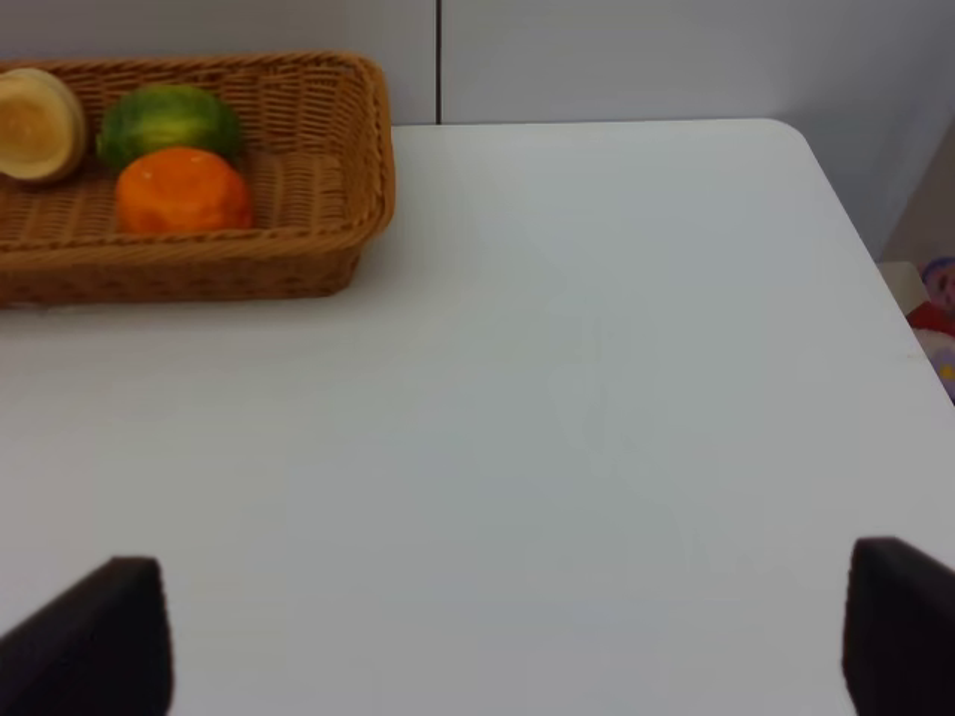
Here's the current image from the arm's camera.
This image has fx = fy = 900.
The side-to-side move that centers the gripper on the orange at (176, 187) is 16.9 cm to the left.
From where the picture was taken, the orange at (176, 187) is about 50.3 cm away.
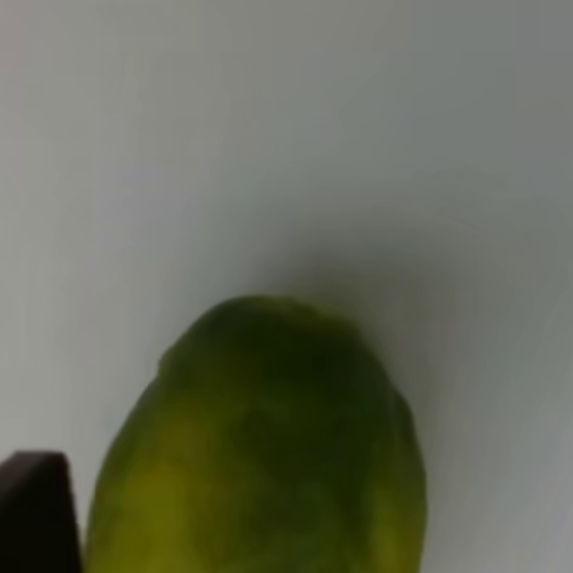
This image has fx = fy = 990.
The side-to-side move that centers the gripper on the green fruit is 2.9 cm to the left.
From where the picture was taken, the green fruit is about 16.5 cm away.
